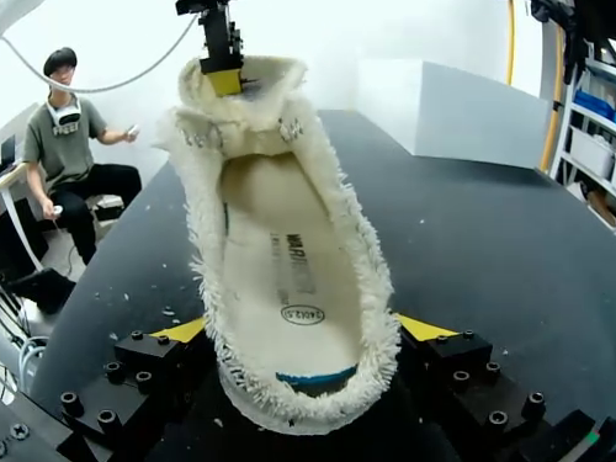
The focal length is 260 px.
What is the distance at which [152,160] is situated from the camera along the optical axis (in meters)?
1.48

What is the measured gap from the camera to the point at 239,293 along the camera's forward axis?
107 millimetres

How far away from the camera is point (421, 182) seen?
0.27 meters

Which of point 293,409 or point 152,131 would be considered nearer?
point 293,409

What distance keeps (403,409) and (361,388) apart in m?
0.04

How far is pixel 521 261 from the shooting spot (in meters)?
0.16

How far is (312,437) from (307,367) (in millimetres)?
38

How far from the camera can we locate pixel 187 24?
1016 mm

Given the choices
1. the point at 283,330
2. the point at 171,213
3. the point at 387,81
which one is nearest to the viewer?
the point at 283,330

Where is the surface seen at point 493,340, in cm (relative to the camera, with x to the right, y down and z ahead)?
(10.6, 6.3, 11.1)

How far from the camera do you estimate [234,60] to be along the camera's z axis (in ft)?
0.43

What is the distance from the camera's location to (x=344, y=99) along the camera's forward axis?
4.653 ft

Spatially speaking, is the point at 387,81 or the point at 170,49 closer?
the point at 387,81

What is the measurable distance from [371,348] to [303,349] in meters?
0.03

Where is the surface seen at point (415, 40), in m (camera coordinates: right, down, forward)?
(0.649, -1.145, 1.154)

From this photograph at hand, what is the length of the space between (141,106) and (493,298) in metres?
1.82

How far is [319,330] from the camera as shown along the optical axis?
0.313 ft

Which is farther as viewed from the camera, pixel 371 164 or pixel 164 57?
pixel 164 57

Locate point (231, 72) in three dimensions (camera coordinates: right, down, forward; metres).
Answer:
(-0.049, -0.100, 0.138)

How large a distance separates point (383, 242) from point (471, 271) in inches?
2.76

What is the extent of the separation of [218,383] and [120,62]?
183.1 cm

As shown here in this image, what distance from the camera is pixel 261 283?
0.11 m

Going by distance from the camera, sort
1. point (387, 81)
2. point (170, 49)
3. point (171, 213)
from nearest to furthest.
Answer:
point (171, 213)
point (387, 81)
point (170, 49)
